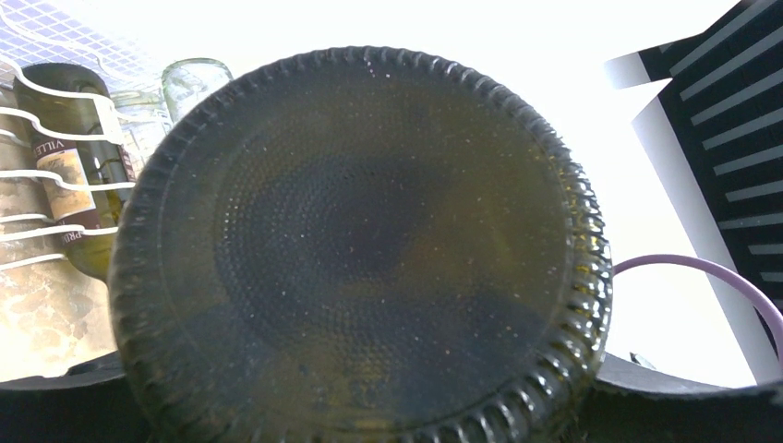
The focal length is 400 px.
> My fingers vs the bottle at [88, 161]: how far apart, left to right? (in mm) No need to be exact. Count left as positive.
288
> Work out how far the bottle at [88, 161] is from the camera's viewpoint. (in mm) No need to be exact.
377
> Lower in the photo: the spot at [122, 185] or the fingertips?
the fingertips
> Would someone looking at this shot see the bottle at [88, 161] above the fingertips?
yes
